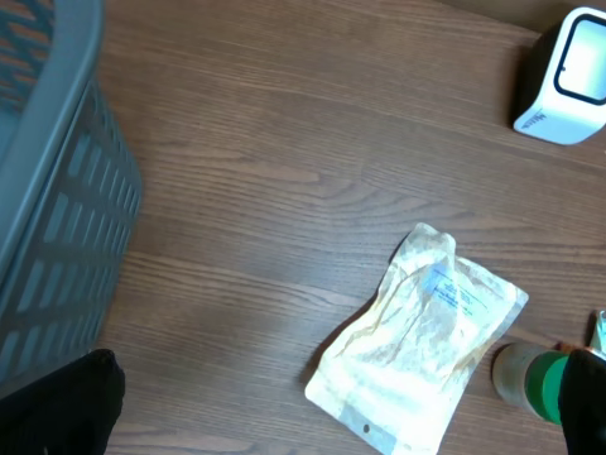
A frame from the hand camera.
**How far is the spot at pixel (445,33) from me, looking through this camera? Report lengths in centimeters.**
49.7

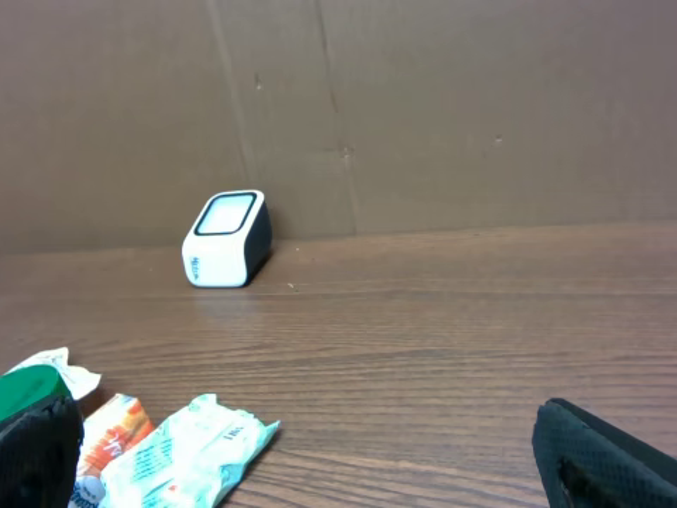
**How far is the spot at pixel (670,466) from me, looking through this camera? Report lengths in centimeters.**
6.7

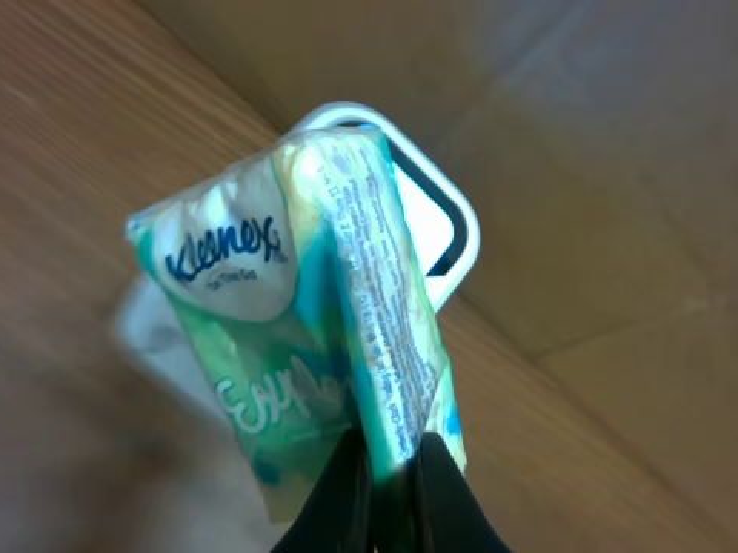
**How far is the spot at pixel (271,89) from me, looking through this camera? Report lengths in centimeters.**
28.4

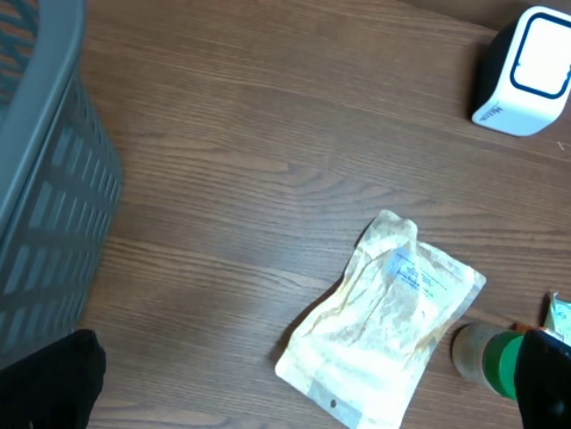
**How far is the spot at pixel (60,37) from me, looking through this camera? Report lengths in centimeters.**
17.0

